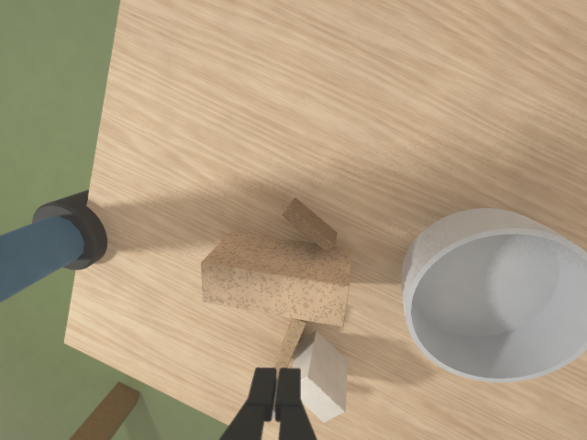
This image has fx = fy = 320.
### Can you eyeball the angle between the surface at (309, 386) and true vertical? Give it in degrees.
89 degrees.

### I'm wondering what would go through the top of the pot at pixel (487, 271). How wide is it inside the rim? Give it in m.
0.144 metres.

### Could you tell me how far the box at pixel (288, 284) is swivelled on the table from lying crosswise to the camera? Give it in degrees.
4 degrees.

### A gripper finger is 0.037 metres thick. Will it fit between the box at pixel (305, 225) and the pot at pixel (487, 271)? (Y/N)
Y.

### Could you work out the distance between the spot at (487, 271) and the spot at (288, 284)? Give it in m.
0.199 metres.

